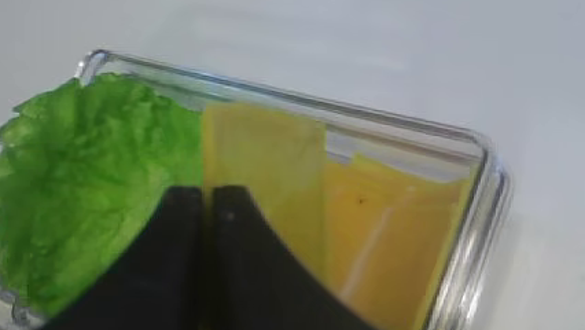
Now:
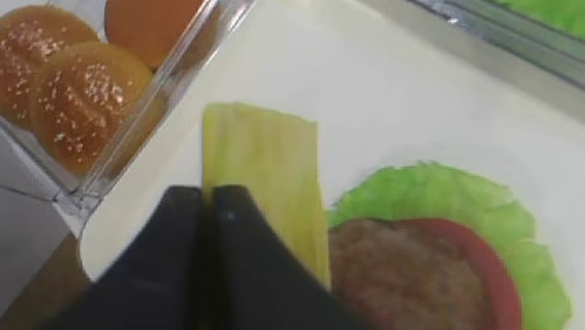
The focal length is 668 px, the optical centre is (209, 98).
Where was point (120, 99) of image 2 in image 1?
out of view
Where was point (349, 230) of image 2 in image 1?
out of view
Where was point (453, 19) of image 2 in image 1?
out of view
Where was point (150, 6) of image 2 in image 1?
out of view
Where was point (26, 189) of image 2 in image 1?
out of view
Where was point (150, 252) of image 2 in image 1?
on the gripper
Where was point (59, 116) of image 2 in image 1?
out of view
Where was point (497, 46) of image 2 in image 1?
out of view
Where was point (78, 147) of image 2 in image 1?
out of view
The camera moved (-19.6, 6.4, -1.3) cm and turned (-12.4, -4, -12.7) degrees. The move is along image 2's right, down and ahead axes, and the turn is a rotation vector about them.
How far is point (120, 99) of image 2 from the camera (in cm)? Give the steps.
Match in image 1: out of view, so can't triangulate
Depth by eye ≈ 44.3 cm
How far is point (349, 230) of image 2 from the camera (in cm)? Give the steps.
Match in image 1: out of view, so can't triangulate
Depth by eye ≈ 32.6 cm
